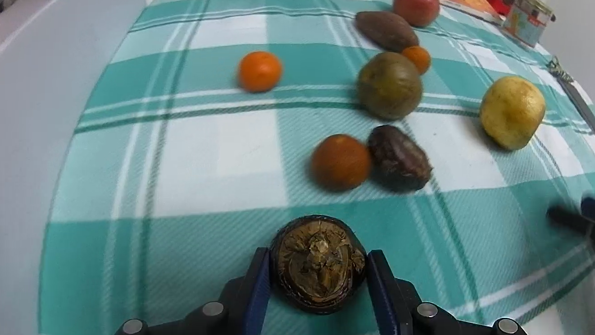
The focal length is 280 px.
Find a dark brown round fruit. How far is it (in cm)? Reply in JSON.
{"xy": [318, 264], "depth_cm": 10.3}
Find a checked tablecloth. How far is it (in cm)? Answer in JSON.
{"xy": [187, 157], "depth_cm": 15.6}
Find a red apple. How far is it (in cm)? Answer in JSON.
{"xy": [416, 5], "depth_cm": 29.7}
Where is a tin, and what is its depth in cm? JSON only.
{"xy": [527, 15], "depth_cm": 37.3}
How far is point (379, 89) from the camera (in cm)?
17.3
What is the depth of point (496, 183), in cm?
18.1
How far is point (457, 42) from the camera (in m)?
0.328
